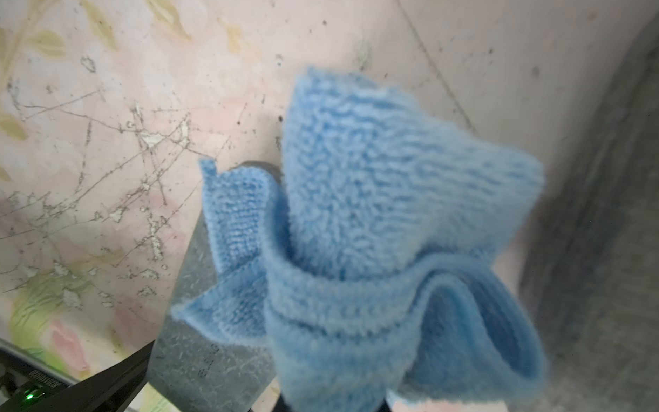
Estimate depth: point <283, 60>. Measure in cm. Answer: 10.4 cm.
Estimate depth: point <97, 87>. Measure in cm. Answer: 13.5 cm.
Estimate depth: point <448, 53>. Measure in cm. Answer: 8.9 cm.
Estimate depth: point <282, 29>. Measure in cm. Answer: 10.1 cm.
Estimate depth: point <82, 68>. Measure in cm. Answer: 13.4 cm.
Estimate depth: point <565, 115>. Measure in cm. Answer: 8.6 cm.
